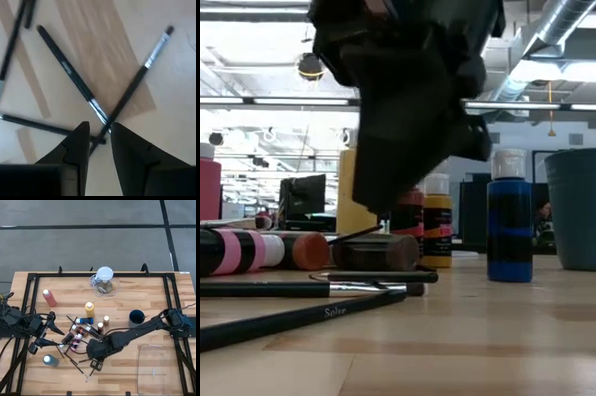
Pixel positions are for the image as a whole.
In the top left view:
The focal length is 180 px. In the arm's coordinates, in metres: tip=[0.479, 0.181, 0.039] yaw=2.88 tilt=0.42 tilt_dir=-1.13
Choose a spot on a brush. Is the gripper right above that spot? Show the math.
Brush: pixel (133, 89)
Going straight down, the gripper lands at: (110, 117)
Gap right in the image ~ 0.018 m
Gap up in the image ~ 0.025 m
Image right, in the arm's axes = (cos(yaw), sin(yaw)) = (cos(2.88), sin(2.88)) = (-0.966, 0.259)
Image up, in the arm's axes = (-sin(yaw), cos(yaw)) = (-0.259, -0.966)
Move = gap right * image right + gap up * image up = 0.018 * (-0.966, 0.259) + 0.025 * (-0.259, -0.966) = (-0.024, -0.019) m
Goal = tip + move = (0.479, 0.181) + (-0.024, -0.019) = (0.455, 0.162) m
Distance to move = sqrt((-0.024)**2 + (-0.019)**2) = 0.031 m
Lined up (within 0.02 m)? 0.031 >= 0.02, so no
